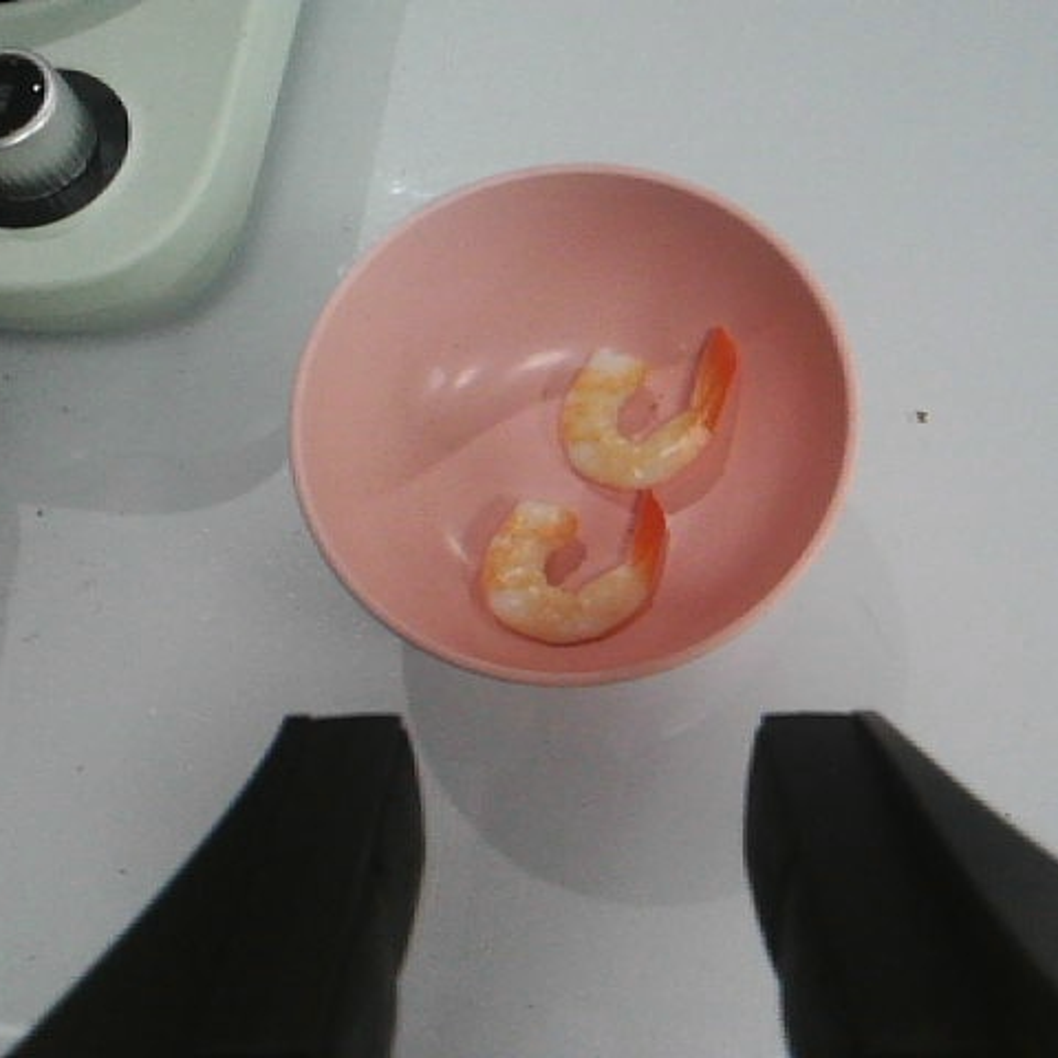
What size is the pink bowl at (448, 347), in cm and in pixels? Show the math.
Real span ≈ 13.3 cm
Edge pixels: (379, 617), (764, 232)
Apparent span = √((764 - 379)² + (617 - 232)²) = 544 px
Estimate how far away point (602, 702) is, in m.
0.29
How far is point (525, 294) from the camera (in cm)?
30.2
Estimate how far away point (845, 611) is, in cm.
29.8
